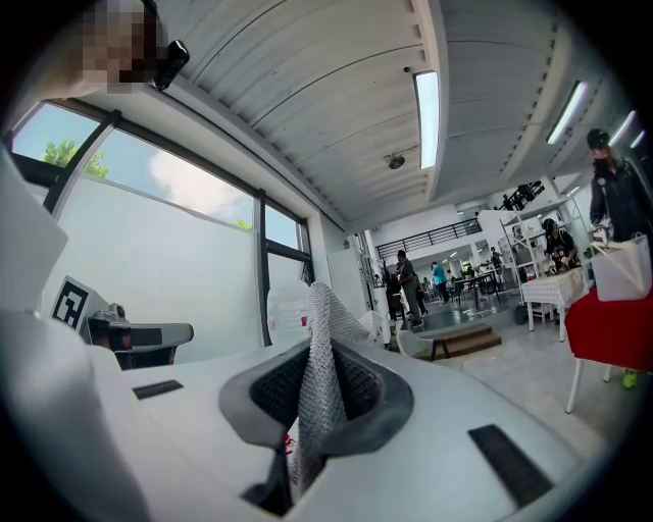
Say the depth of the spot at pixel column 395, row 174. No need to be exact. 212cm, roughly.
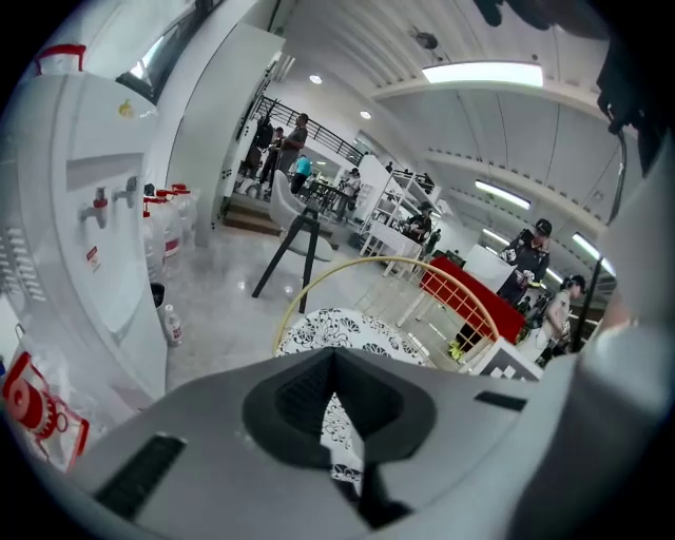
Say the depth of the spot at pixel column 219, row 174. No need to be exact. 93cm, roughly.
